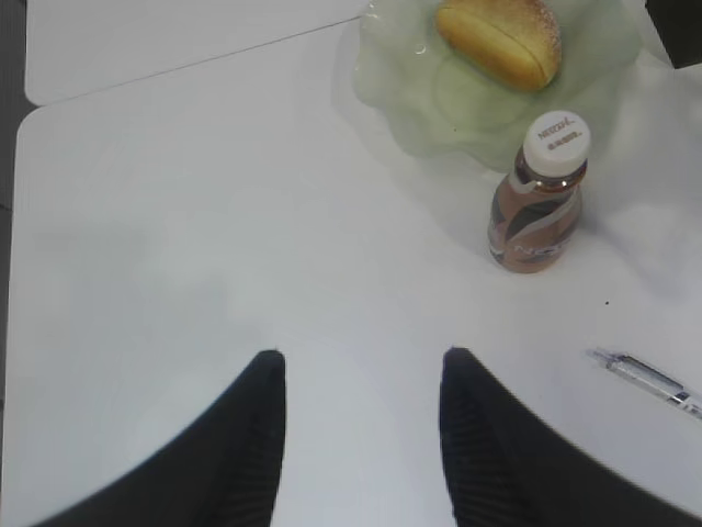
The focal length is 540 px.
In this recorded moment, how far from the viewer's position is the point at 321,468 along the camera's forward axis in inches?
15.80

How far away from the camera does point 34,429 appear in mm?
456

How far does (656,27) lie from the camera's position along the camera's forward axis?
1.539 ft

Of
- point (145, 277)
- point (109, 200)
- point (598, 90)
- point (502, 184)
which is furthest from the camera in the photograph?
point (109, 200)

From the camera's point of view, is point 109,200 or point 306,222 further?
point 109,200

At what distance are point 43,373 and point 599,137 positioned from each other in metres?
0.51

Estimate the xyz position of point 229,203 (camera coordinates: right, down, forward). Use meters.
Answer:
(-0.111, -0.039, 0.492)

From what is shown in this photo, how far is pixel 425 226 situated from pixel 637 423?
8.15 inches

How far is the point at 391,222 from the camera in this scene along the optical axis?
1.496 ft

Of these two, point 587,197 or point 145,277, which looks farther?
point 145,277

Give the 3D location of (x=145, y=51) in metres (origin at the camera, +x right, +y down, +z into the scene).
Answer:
(-0.217, -0.205, 0.572)

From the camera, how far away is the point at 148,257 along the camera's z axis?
0.49 m

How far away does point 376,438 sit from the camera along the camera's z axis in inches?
15.78

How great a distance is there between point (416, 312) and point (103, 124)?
370 millimetres

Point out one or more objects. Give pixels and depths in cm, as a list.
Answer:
- pale green plate [400,105]: 46.9 cm
- coffee bottle [541,201]: 31.3 cm
- bread [500,40]: 43.3 cm

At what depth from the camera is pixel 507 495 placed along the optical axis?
0.08 metres

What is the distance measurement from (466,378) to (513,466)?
2.7cm

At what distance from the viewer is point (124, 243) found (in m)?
0.50
